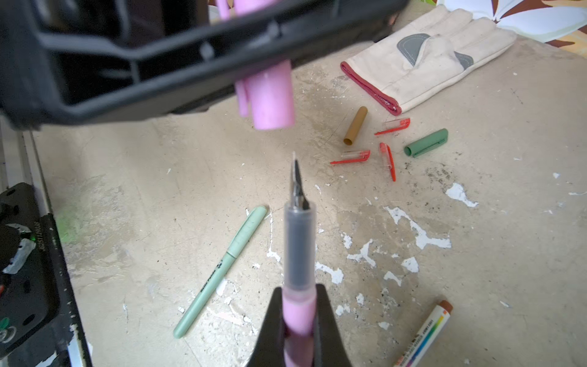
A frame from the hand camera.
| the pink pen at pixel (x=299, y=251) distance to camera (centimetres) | 6.5 |
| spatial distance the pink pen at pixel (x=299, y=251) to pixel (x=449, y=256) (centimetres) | 21.2 |
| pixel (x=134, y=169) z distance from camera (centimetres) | 28.9 |
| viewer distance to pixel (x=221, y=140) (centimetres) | 29.7 |
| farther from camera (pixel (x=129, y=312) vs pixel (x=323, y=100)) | pixel (x=323, y=100) |
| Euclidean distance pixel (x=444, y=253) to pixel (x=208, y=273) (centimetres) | 24.2 |
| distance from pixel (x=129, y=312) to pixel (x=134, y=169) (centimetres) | 17.1 |
